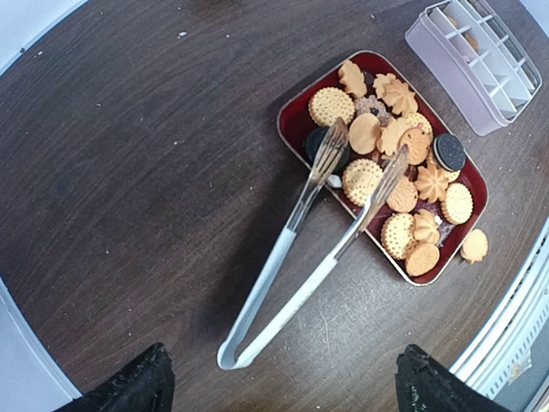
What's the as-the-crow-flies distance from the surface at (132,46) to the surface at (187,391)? about 0.39 metres
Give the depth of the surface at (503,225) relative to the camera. about 0.32 metres
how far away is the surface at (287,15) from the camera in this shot about 0.30 metres
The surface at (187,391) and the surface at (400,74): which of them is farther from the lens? the surface at (400,74)
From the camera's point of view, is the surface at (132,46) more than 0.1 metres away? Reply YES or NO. YES
